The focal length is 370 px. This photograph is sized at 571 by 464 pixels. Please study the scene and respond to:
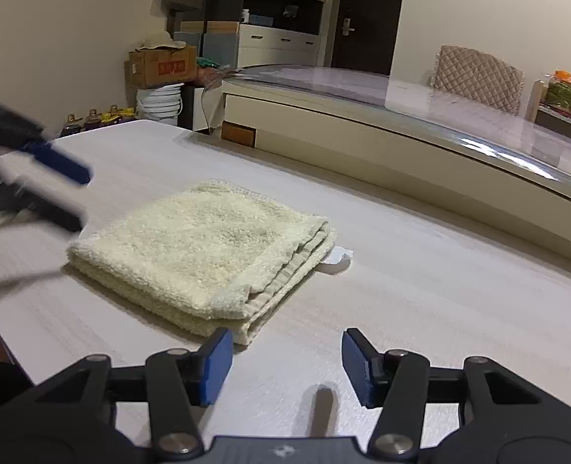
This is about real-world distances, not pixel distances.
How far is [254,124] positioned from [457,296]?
0.35 meters

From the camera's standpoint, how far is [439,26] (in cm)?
148.7

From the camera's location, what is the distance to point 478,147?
1.112 ft

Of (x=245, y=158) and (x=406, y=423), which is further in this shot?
(x=245, y=158)

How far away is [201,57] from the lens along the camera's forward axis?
2475 mm

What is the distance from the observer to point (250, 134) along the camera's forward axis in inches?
19.64

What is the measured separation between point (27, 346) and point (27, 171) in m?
0.29

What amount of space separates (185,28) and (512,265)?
281.3 centimetres

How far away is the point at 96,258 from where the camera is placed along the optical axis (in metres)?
0.21

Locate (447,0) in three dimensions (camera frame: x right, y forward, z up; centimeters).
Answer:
(78.5, 140.5, 115.0)

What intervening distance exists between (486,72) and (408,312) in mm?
1591

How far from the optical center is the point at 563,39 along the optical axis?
1.13 metres

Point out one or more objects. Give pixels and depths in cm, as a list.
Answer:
- folded towel [205,248]: 23.1 cm

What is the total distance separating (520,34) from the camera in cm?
125.0

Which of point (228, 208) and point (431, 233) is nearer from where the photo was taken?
point (228, 208)

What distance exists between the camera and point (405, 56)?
5.425 feet

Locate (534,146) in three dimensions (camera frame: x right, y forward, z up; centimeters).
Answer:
(32.7, 39.2, 11.7)

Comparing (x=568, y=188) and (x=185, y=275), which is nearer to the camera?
(x=185, y=275)
